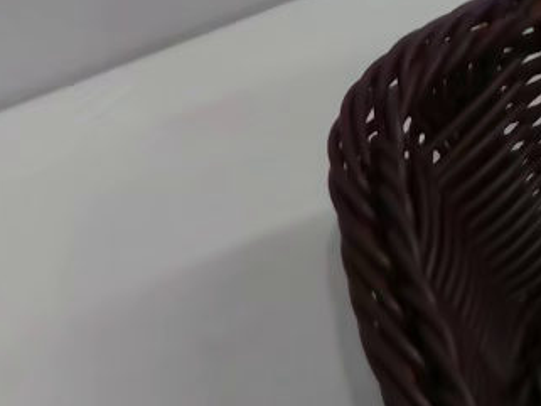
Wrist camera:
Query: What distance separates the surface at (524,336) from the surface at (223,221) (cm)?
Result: Somewhere around 11.7 centimetres.
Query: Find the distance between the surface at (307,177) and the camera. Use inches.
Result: Roughly 15.1 inches from the viewpoint.
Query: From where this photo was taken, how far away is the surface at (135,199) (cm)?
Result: Around 39.3 centimetres.
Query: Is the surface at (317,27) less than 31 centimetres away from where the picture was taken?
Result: No
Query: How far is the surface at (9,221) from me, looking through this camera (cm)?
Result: 39.9 centimetres, roughly.
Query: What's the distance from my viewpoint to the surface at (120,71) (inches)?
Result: The camera is 17.2 inches from the surface at (120,71).
